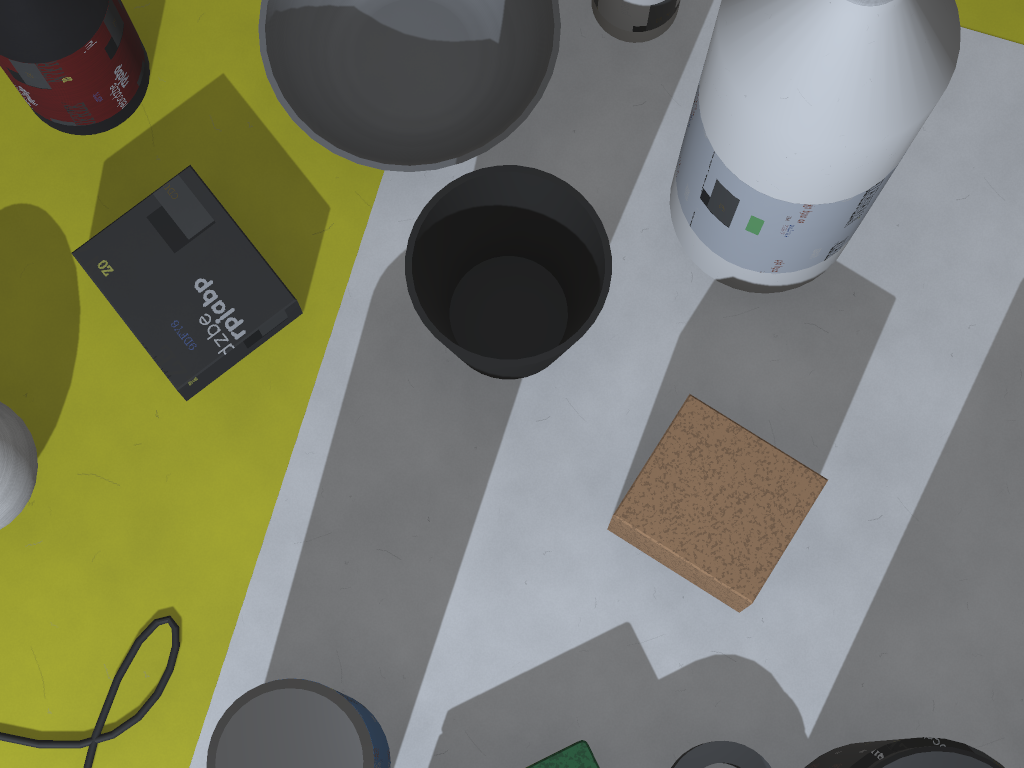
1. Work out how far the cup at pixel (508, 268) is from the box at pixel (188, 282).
Close to 5.8 inches.
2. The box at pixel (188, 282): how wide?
Just about 2.6 inches.
